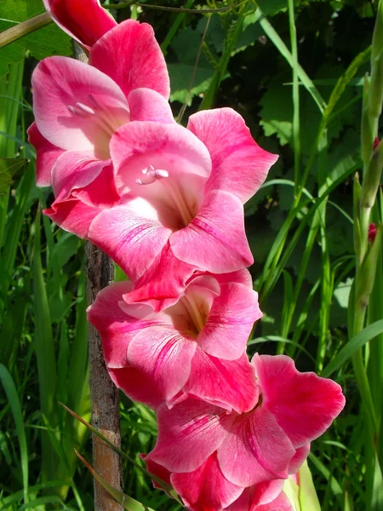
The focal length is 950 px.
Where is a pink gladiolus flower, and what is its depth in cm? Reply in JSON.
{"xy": [93, 118], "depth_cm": 49.1}
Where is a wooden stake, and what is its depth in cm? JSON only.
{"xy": [104, 392], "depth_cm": 56.1}
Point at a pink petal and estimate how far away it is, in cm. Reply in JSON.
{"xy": [157, 155], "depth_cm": 47.4}
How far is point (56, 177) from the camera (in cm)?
47.4
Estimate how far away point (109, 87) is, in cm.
47.0
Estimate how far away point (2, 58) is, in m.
0.553
